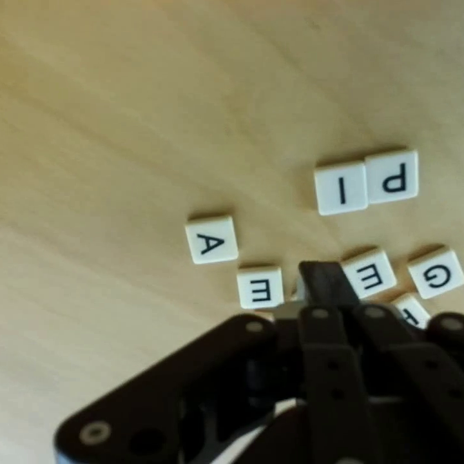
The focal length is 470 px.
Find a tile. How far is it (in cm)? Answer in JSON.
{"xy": [212, 240], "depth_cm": 18.9}
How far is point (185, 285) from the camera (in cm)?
20.4
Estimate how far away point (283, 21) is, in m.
0.154
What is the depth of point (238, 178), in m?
0.180
